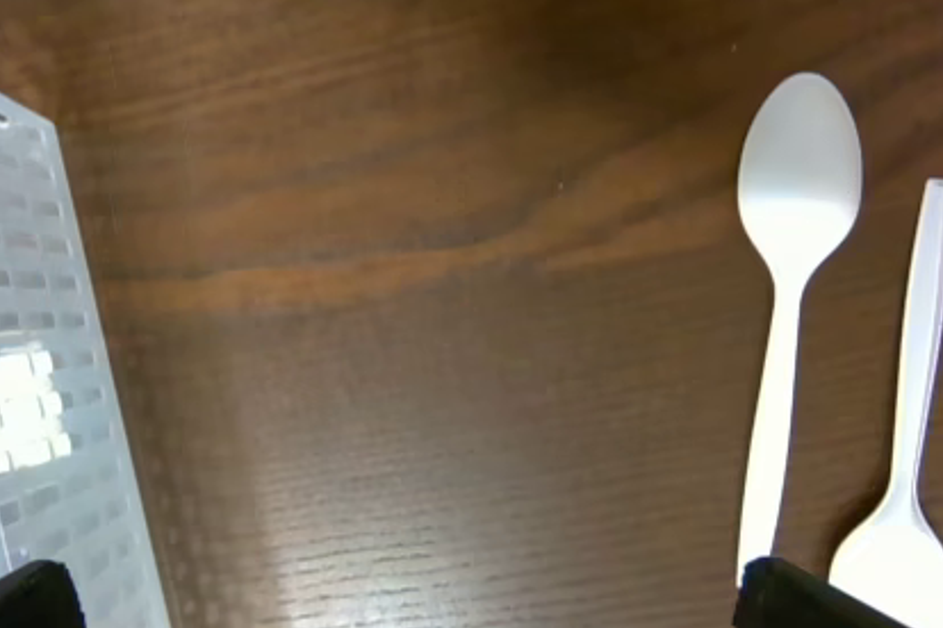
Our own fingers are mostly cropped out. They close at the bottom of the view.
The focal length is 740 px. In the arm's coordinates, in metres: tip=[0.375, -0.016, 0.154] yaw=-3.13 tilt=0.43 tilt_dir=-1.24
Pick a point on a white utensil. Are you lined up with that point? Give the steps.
White utensil: at (889, 565)
Spot straight below the gripper: (465, 439)
Error right in the picture: about 0.135 m
Error up in the picture: about -0.036 m
Picture right, in the arm's axes = (cos(yaw), sin(yaw)) = (cos(-3.13), sin(-3.13)) = (-1.000, -0.012)
Picture up, in the arm's axes = (-sin(yaw), cos(yaw)) = (0.012, -1.000)
Move = error right * picture right + error up * picture up = 0.135 * (-1.000, -0.012) + (-0.036) * (0.012, -1.000) = (-0.135, 0.034) m
Goal = tip + move = (0.375, -0.016) + (-0.135, 0.034) = (0.240, 0.018) m
Distance to move = sqrt((-0.135)^2 + 0.034^2) = 0.139 m
Lined up (within 0.02 m)? 0.139 >= 0.02, so no
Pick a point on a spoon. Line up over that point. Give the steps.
Spoon: at (802, 146)
Spot straight below the gripper: (465, 439)
Error right in the picture: about 0.107 m
Error up in the picture: about 0.097 m
Picture right, in the arm's axes = (cos(yaw), sin(yaw)) = (cos(-3.13), sin(-3.13)) = (-1.000, -0.012)
Picture up, in the arm's axes = (-sin(yaw), cos(yaw)) = (0.012, -1.000)
Move = error right * picture right + error up * picture up = 0.107 * (-1.000, -0.012) + 0.097 * (0.012, -1.000) = (-0.106, -0.098) m
Goal = tip + move = (0.375, -0.016) + (-0.106, -0.098) = (0.269, -0.114) m
Distance to move = sqrt((-0.106)^2 + (-0.098)^2) = 0.144 m
Lined up already (within 0.02 m)? 0.144 >= 0.02, so no
